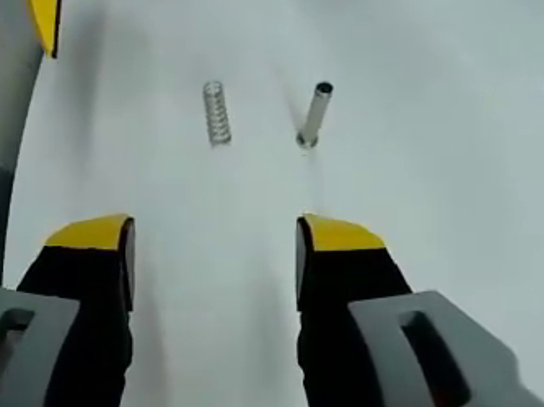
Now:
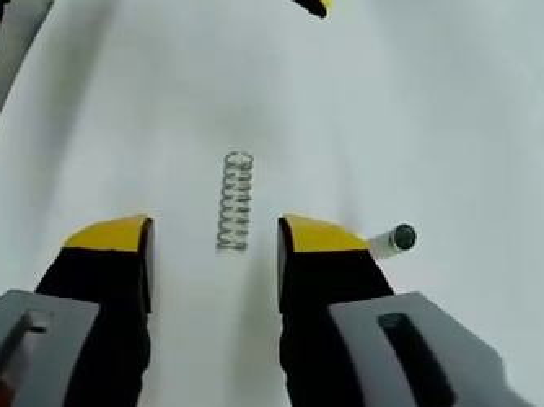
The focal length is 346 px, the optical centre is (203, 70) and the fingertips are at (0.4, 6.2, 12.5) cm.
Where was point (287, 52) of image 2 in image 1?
[243, 36]
